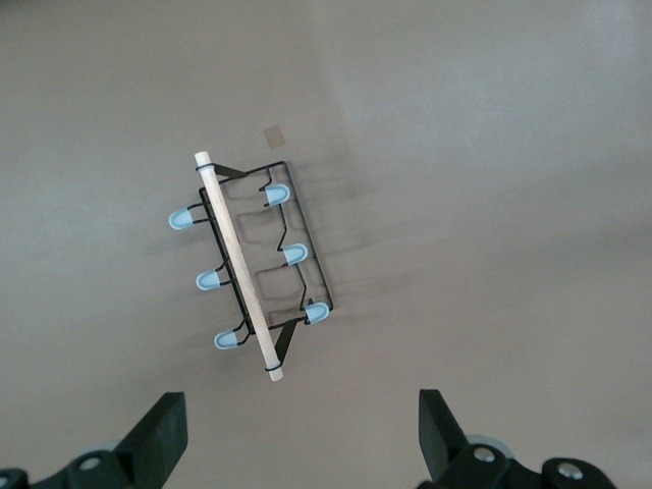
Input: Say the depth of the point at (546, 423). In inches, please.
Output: 23.9 inches.
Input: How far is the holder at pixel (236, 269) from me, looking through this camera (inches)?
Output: 15.9 inches.
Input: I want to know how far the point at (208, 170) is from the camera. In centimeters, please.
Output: 38.6 centimeters.
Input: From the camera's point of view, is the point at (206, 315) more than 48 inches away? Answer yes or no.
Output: No.
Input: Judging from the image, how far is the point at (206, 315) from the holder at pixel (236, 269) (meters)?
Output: 0.222 meters.
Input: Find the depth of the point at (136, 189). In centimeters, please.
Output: 56.7 centimeters.
